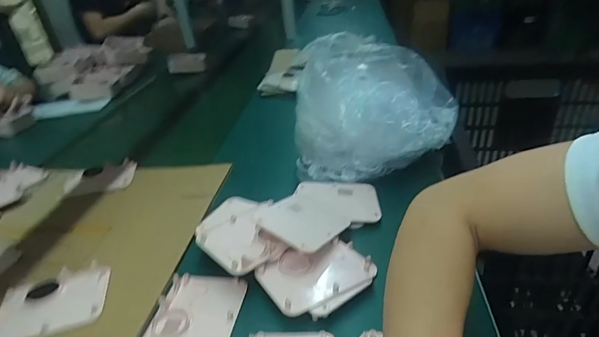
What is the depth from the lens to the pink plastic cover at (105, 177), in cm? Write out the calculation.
Opposite edges: (63, 189), (135, 171)
True span parallel to the image plane ≈ 14.0 cm
Apparent span = √((135 - 63)² + (189 - 171)²) = 74 px
Focal length ≈ 400 px
Depth = focal length × true span / apparent span = 400 × 14.0 / 74 = 75.7 cm
